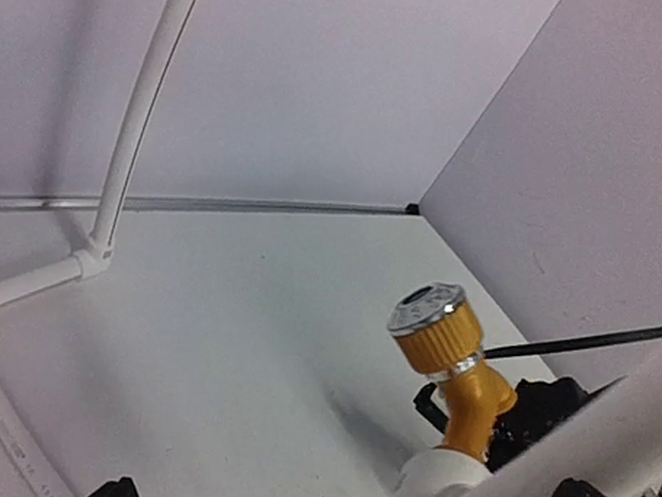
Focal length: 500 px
**Please report the distance between the lens and the pipe at [597, 458].**
83 millimeters.

**Please report the distance between the lens and the brass-yellow tap at [448, 356].**
202 millimeters.

**Please report the distance between the lens and the surface at [431, 224].**
1113 millimeters.

**Please report the distance between the lens and the surface at [524, 298].**
940 millimeters.

**Please report the distance between the lens and the surface at [6, 465].**
330 millimeters.

**Please report the distance between the lens and the surface at [80, 175].**
608 millimeters.

